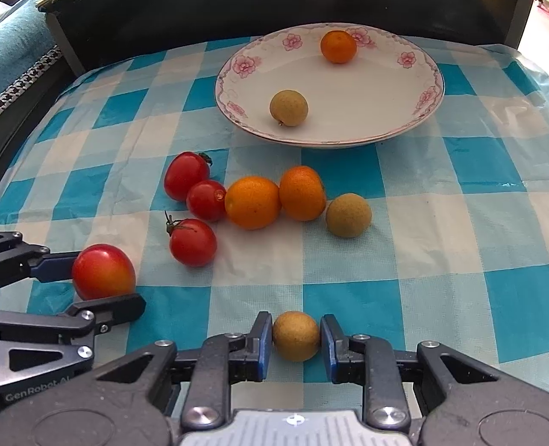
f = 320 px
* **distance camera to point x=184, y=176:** 20.6 centimetres.
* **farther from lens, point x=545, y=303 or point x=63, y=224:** Point x=63, y=224.
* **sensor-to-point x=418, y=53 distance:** 22.6 centimetres.
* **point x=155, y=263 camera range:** 19.9 centimetres.
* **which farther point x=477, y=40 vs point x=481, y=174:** Point x=477, y=40.
